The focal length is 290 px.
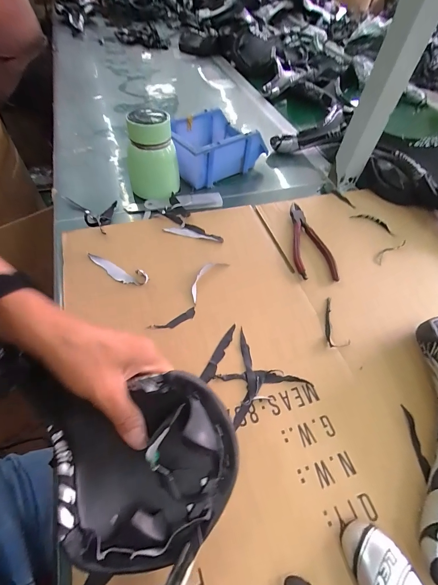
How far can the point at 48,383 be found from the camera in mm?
259

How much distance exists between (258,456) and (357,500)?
3.58 inches

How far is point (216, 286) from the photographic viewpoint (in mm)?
372

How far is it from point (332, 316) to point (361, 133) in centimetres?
32.8

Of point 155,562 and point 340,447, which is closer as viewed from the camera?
point 155,562

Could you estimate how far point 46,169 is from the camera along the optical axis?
155.0 centimetres

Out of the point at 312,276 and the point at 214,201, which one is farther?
the point at 214,201

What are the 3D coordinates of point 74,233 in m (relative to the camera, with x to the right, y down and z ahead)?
(-0.206, -0.085, 0.409)

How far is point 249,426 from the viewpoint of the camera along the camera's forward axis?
279 millimetres

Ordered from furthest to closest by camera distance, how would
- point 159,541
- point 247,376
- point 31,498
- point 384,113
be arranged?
point 384,113, point 31,498, point 247,376, point 159,541

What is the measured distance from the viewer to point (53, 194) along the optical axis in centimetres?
48.9

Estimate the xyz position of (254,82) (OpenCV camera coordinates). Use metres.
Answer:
(0.123, -0.717, 0.980)

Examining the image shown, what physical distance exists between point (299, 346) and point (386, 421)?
0.111m

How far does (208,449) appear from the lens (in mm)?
225

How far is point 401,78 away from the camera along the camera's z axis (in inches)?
16.31

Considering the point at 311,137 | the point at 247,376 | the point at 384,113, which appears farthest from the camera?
the point at 311,137

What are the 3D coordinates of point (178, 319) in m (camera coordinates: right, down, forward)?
(-0.048, 0.032, 0.343)

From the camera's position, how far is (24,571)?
32.0 centimetres

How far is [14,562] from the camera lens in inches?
12.64

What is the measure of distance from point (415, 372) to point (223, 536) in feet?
0.855

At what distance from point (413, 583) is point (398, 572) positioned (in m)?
0.011

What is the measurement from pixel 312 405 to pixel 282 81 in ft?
2.960
